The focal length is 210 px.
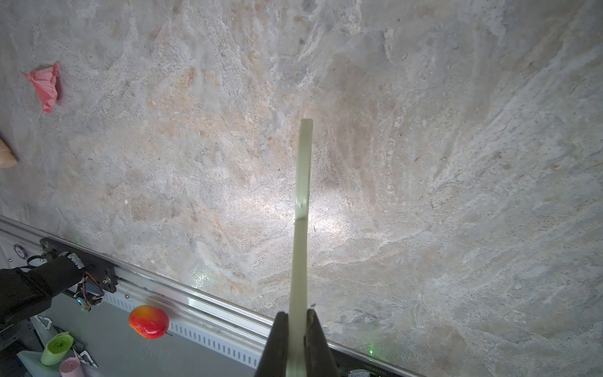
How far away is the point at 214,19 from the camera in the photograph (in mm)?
224

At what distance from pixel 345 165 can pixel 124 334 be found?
640mm

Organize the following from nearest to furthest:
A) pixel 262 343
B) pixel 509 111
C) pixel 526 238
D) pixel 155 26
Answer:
pixel 509 111
pixel 526 238
pixel 155 26
pixel 262 343

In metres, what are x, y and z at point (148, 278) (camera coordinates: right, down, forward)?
(-0.276, 0.135, 0.411)

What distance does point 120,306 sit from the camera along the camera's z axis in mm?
473

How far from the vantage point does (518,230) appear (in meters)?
0.206

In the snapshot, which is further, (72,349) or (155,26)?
(72,349)

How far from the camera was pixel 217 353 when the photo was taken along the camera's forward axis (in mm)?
421

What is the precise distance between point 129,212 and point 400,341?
46.6 centimetres

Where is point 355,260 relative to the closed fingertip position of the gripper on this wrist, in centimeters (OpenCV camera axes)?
(8.3, 1.8, 17.5)

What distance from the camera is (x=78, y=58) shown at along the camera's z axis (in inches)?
11.45

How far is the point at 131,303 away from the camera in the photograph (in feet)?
1.488

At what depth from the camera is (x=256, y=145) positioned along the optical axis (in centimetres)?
25.8

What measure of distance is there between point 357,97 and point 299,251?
0.172 meters

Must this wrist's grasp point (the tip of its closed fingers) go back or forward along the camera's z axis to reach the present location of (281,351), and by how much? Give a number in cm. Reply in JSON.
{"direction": "back", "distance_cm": 2.4}

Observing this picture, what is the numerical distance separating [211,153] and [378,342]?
340 millimetres

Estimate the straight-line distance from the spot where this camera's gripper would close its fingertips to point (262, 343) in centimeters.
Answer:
33.5

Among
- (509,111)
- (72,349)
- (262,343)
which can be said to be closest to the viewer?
(509,111)

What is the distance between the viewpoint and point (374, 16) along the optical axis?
185mm

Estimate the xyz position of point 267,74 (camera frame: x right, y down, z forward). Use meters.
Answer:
(-0.025, -0.129, 0.226)

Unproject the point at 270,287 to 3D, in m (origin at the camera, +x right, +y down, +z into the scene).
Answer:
(-0.030, 0.122, 0.328)

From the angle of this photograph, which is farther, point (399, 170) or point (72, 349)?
point (72, 349)

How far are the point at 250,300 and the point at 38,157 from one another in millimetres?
462

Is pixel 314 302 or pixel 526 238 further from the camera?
pixel 314 302

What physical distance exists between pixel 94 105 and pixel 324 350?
42.4cm

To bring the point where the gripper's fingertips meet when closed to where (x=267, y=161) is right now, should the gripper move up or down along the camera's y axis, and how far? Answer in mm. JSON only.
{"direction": "up", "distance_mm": 99}

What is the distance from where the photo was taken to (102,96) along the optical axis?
0.301 m
